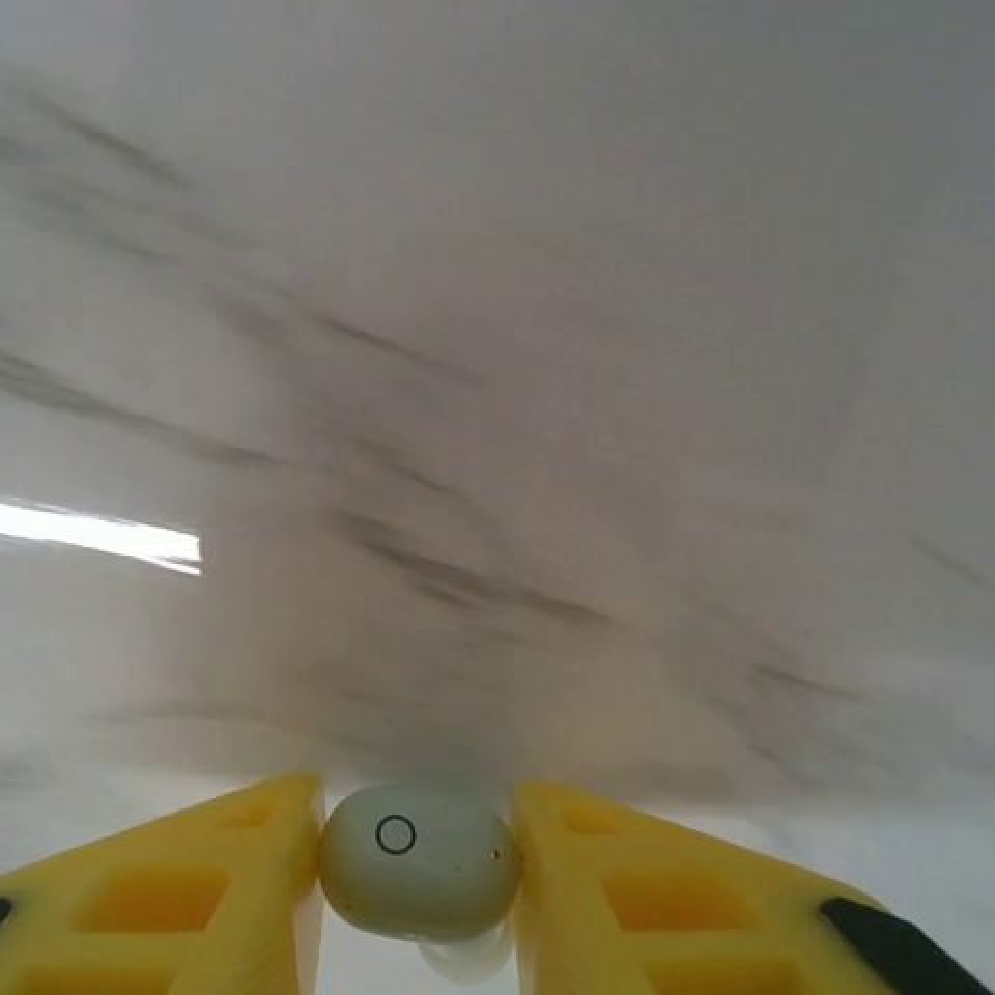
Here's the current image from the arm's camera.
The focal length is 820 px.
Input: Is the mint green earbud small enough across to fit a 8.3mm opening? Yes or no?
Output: no
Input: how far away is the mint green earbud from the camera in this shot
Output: approximately 80mm
